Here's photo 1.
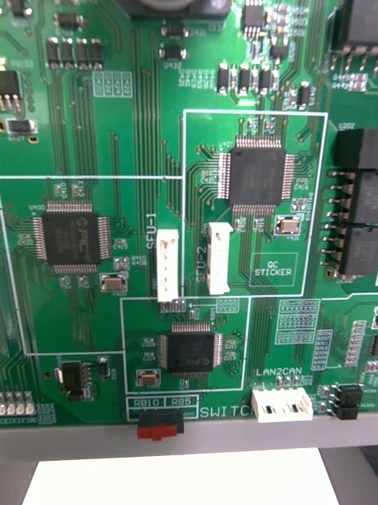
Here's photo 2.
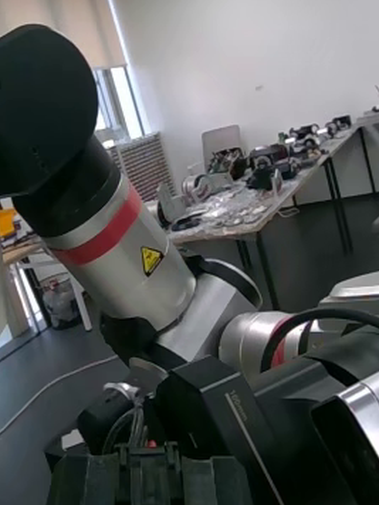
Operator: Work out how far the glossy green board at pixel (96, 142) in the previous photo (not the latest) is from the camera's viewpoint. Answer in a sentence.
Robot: The range from the camera to the glossy green board at pixel (96, 142) in the previous photo (not the latest) is 5.3 centimeters.
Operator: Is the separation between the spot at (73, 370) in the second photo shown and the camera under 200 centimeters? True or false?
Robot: false
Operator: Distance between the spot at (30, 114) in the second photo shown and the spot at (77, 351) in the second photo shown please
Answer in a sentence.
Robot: The spot at (77, 351) in the second photo shown lies at a distance from the spot at (30, 114) in the second photo shown of about 316.9 centimeters.
